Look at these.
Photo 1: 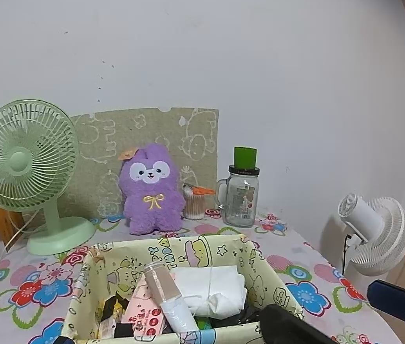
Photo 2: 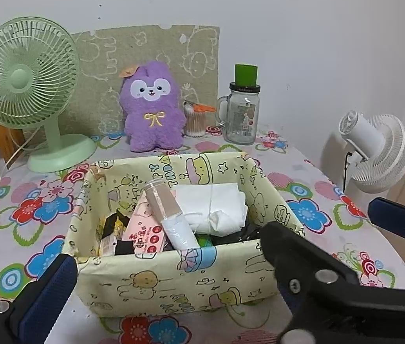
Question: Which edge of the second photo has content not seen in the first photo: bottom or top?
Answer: bottom

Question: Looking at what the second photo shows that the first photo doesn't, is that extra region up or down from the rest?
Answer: down

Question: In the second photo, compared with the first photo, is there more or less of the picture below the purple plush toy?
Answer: more

